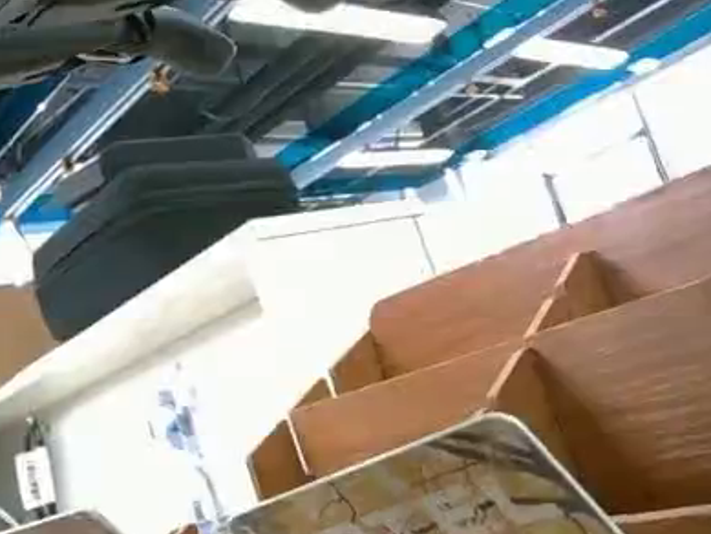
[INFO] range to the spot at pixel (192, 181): 719 millimetres
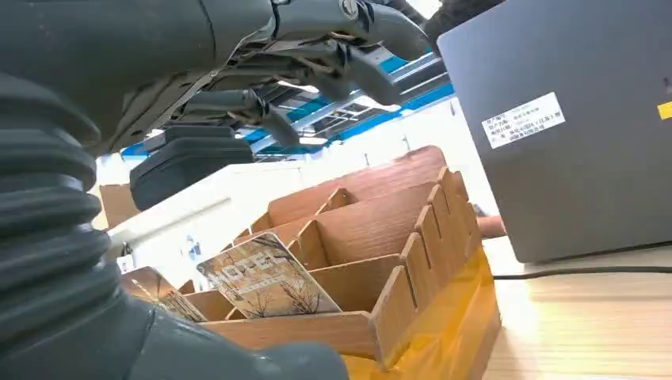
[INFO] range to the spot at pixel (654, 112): 276 millimetres
